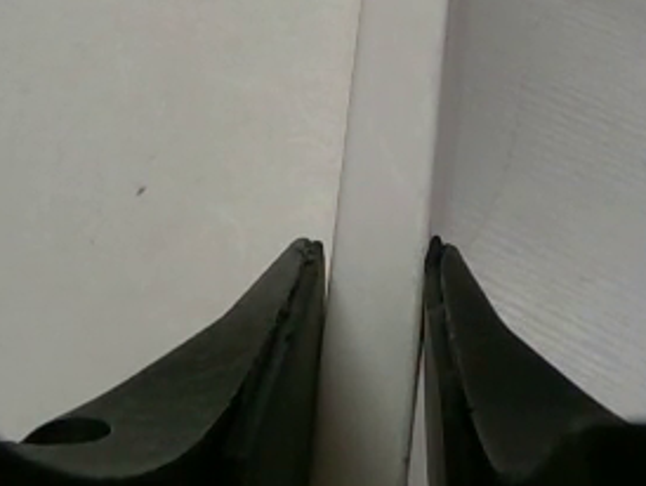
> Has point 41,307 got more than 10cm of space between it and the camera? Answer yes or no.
yes
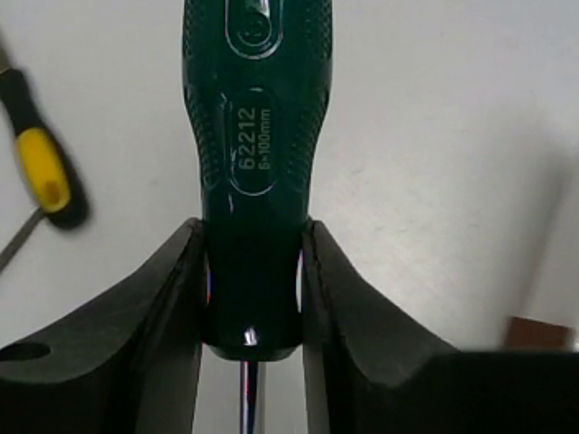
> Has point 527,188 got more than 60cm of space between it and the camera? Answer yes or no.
no
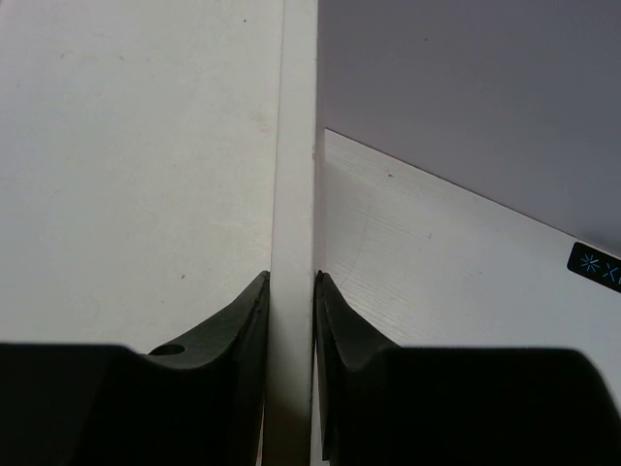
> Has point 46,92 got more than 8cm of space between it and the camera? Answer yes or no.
yes
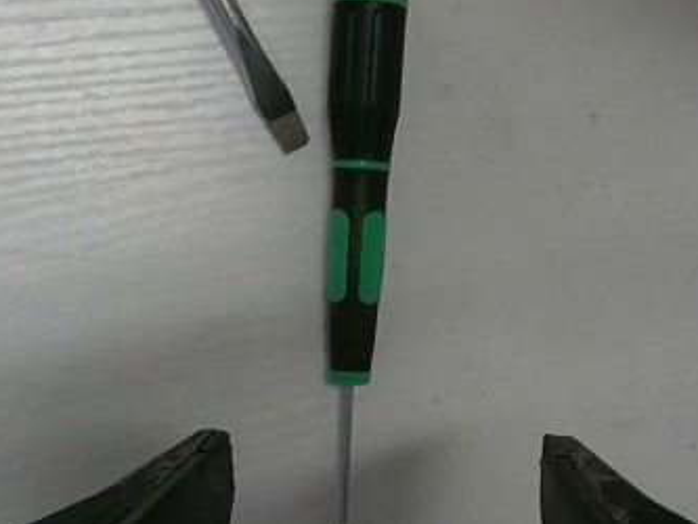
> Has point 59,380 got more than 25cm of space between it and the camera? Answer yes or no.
no
